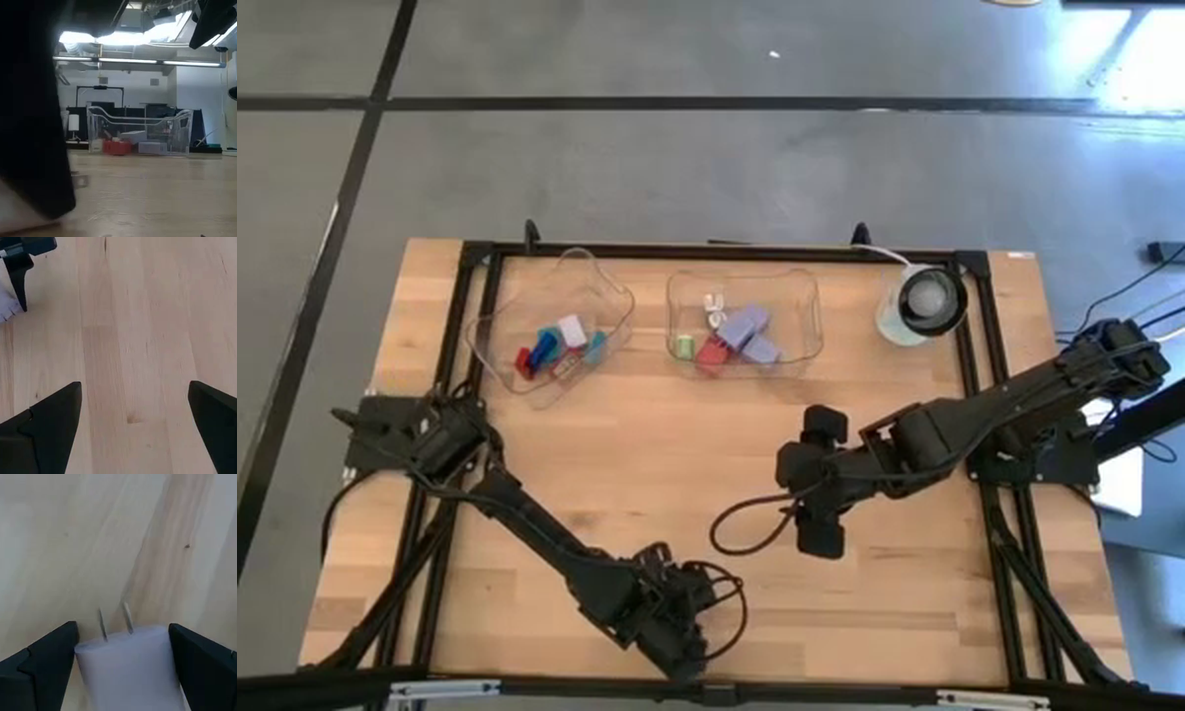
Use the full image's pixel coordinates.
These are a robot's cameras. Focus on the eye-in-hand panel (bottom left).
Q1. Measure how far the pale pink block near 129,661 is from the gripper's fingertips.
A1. I'd put it at 1.0 inches.

